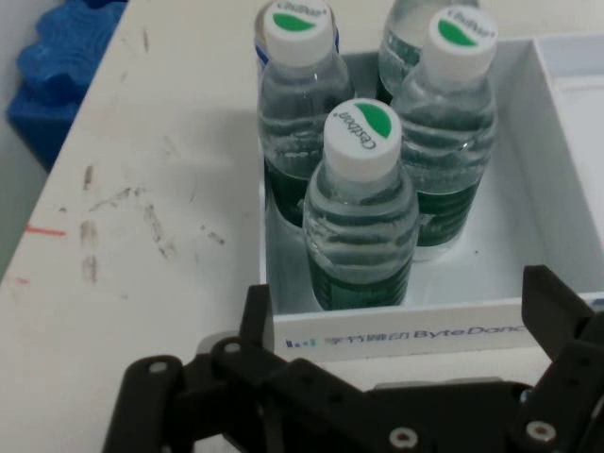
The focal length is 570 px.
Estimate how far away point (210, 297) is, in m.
0.404
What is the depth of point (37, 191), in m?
0.699
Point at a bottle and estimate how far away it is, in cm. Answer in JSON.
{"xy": [361, 198], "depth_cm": 24.8}
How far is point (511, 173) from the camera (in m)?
0.435
